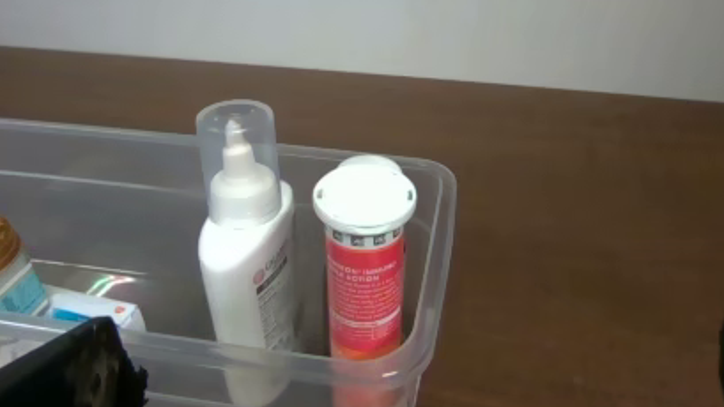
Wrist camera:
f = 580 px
(1) In the left-right direction, how far is the white cap at (365,191) from the fingers (centimeters)?
Solution: left: 1.2 cm
(2) from the fingertips, is the white bottle at (248,227) under 36 cm away
Write 1 for yes and 0 for no.
Solution: 1
(3) Which way should I jog the tool to line it up with the container at (94,190), left or right?
Solution: left
(4) Tell me whether the jaws would still fall short of the container at (94,190) once pushed 40 cm along their axis. Write 1 for yes and 0 for no.
Solution: 0
(5) What's the along-axis gap between the gripper tips and the white cap at (365,191) (centimeters)?
Solution: 9.7 cm
